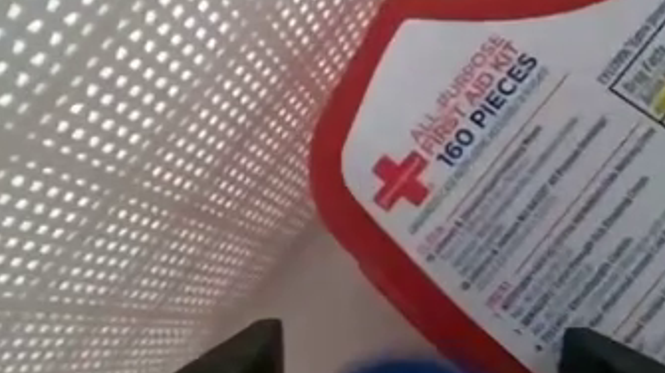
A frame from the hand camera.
Q1. Estimate depth: pixel (558, 175). Measure in centimeters.
A1. 11.2 cm

Q2. Range to pixel (576, 6)? Measure in centimeters.
A2. 12.0 cm

Q3. Tell me the distance from the camera to pixel (574, 356). Measure in centimeters.
A3. 9.8 cm

